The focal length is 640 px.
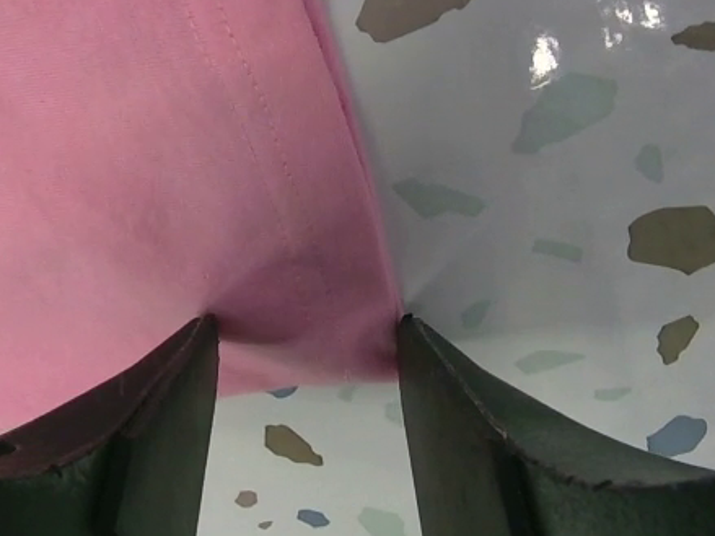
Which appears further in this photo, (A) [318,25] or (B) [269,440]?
(B) [269,440]

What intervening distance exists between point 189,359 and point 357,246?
0.045 m

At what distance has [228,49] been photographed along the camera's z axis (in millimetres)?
121

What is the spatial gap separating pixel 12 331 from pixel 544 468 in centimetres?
14.3

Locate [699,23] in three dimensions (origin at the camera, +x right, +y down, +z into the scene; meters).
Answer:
(0.059, -0.043, 0.114)

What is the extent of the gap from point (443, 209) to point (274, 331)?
5.0 centimetres

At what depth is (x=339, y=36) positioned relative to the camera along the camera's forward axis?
11.9 centimetres

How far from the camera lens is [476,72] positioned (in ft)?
0.396

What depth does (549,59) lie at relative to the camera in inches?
4.67

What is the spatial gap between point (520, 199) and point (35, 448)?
0.100 metres

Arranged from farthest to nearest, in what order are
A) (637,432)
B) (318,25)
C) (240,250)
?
(637,432), (240,250), (318,25)

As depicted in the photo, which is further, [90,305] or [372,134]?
[90,305]

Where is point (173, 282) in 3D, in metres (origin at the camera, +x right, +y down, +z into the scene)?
(-0.043, 0.003, 0.148)

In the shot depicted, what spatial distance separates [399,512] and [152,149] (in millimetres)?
125

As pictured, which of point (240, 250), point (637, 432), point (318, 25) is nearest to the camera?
point (318, 25)

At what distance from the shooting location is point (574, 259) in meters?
0.140

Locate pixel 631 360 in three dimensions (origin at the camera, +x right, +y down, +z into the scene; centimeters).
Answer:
(6.3, 2.2, 15.3)

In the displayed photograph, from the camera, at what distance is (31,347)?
0.531 feet

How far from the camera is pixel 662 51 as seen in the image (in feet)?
0.382

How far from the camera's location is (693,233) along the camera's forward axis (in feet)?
0.444

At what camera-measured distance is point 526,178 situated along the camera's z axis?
0.430 feet

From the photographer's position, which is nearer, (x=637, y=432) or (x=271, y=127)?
(x=271, y=127)

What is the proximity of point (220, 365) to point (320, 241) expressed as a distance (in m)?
0.045
